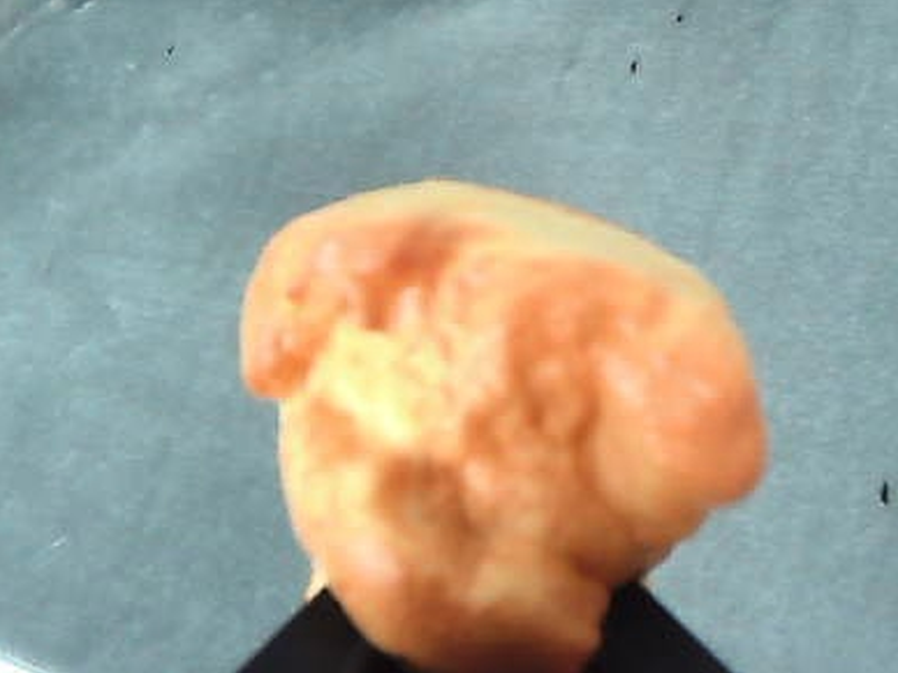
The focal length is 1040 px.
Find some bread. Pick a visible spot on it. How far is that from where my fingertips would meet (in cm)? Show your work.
Where the fingertips would meet: pixel (485, 552), depth ~ 12.3 cm
Bread: pixel (512, 387), depth ~ 8.4 cm
Ahead = object depth - fingertip depth = 8.4 - 12.3 = -3.9 cm
Right of the fingertips ~ 0.2 cm
Down from the fingertips ~ -2.3 cm
Distance = sqrt(ahead**2 + right**2 + down**2) = sqrt((-3.9)**2 + 0.2**2 + (-2.3)**2) = 4.5 cm
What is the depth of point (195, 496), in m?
0.385
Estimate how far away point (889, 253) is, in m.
0.306
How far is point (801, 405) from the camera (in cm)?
30.4
